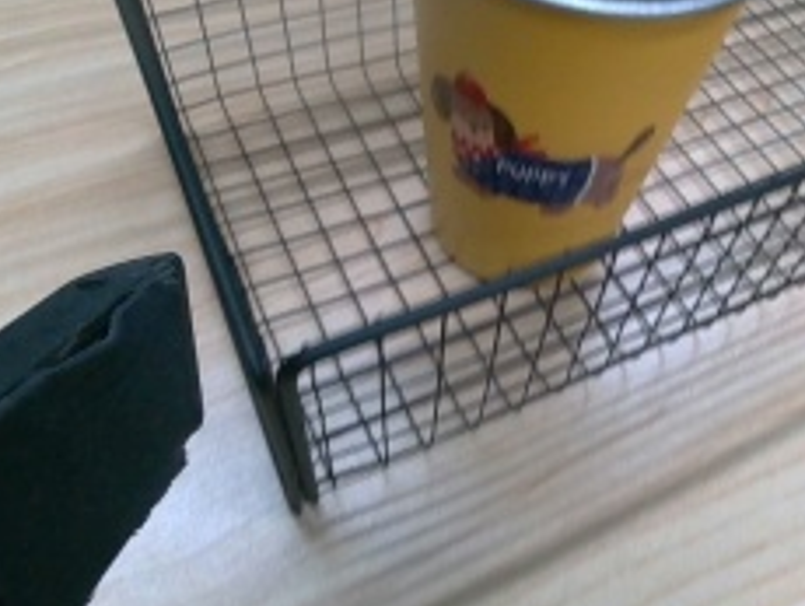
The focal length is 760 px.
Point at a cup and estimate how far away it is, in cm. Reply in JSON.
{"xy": [554, 92], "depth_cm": 15.8}
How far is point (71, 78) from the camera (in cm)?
26.9
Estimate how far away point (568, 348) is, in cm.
22.4
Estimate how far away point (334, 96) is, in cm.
27.7
